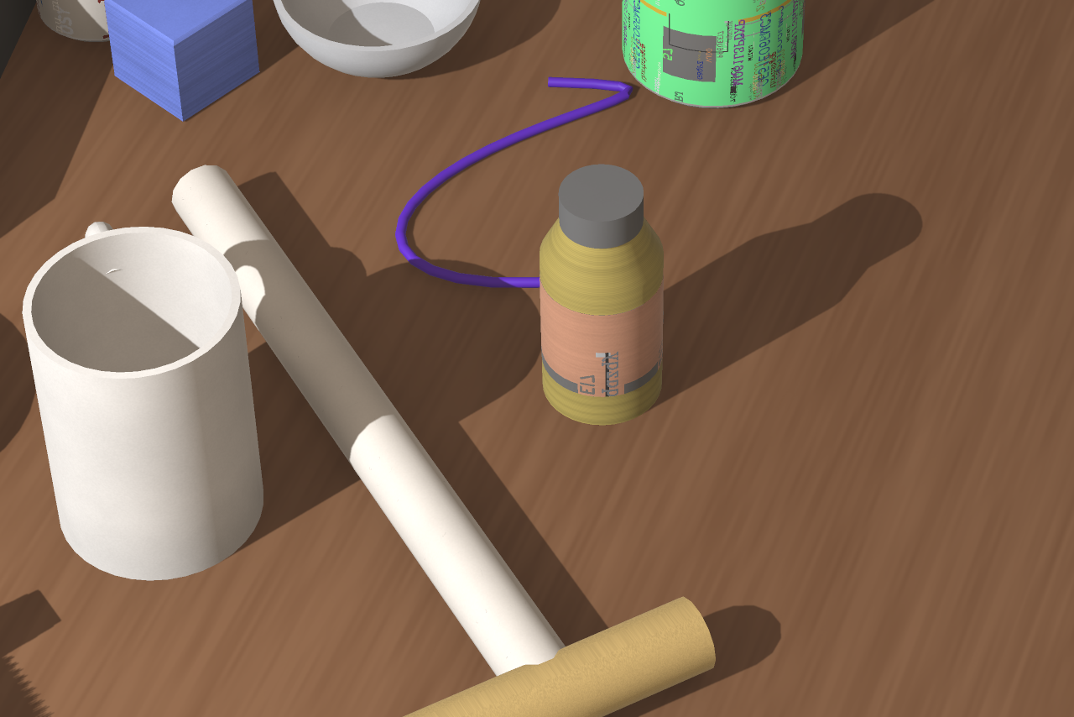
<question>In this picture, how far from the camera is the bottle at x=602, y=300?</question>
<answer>3.8 ft</answer>
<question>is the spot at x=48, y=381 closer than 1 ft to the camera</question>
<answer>no</answer>
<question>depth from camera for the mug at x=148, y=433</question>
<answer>3.7 ft</answer>
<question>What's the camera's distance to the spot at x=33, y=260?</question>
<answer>4.2 ft</answer>
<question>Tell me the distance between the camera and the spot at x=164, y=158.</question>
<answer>4.3 ft</answer>
